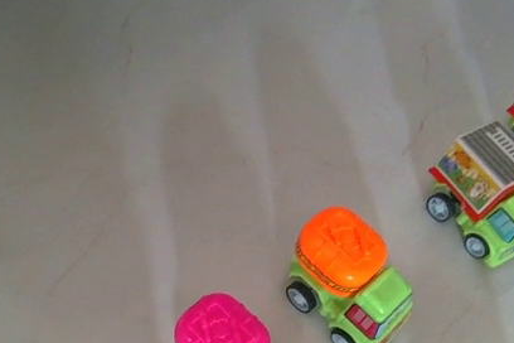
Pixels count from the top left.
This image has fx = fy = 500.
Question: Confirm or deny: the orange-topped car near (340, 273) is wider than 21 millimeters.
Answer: yes

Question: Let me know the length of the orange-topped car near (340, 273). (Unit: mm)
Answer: Around 50 millimeters, longest side.

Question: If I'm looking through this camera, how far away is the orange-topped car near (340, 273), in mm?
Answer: That's 167 millimeters.

